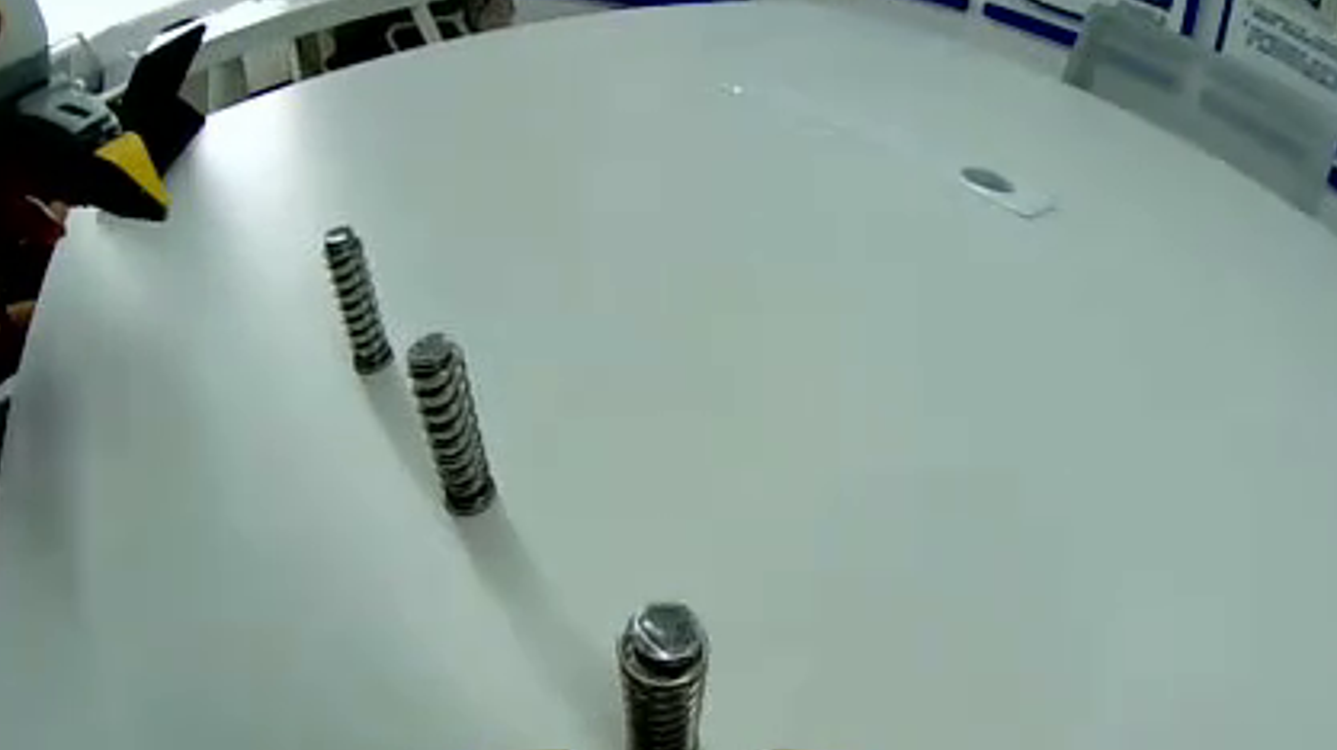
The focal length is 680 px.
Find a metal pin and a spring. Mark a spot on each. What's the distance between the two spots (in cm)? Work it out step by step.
Metal pin: pixel (437, 366), depth ≈ 15.8 cm
Spring: pixel (665, 655), depth ≈ 10.4 cm
Gap across the image ≈ 7.6 cm
Depth gap = 15.8 − 10.4 = 5.4 cm
Straight-line distance = √(gap across the image² + depth gap²) = √(7.6² + 5.4²) = 9.3 cm
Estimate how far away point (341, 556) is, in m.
0.182
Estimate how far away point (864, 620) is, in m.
0.172
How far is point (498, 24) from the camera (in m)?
2.208
